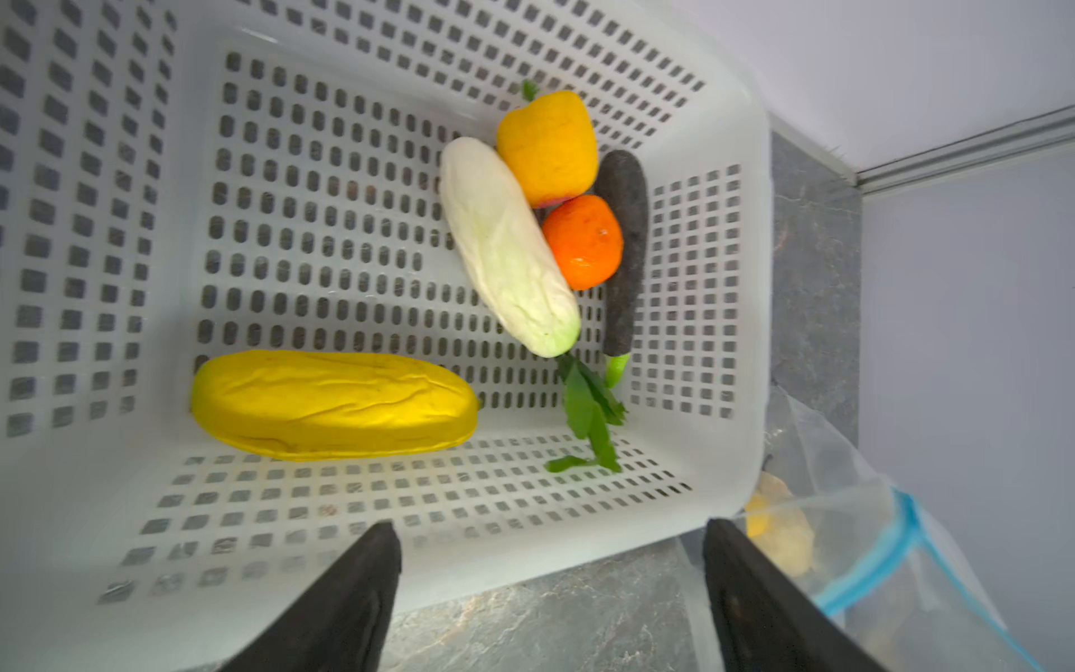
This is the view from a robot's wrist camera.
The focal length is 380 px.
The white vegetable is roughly 48mm across.
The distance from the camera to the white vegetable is 216mm.
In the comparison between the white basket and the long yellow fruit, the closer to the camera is the long yellow fruit.
